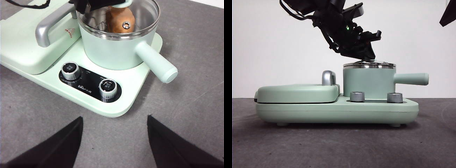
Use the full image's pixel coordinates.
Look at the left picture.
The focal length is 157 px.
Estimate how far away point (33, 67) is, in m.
0.302
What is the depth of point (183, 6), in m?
0.572
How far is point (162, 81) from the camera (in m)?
0.256
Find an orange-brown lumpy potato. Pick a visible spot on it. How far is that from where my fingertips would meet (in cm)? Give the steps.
Where the fingertips would meet: pixel (116, 121), depth ≈ 12.3 cm
Orange-brown lumpy potato: pixel (119, 19), depth ≈ 29.7 cm
Forward = object depth − fingertip depth = 29.7 − 12.3 = 17.4 cm
Right of the fingertips ≈ 0.8 cm
Down from the fingertips ≈ -15.0 cm
Total distance = √(forward² + right² + down²) = √(17.4² + 0.8² + (-15.0)²) = 23.0 cm
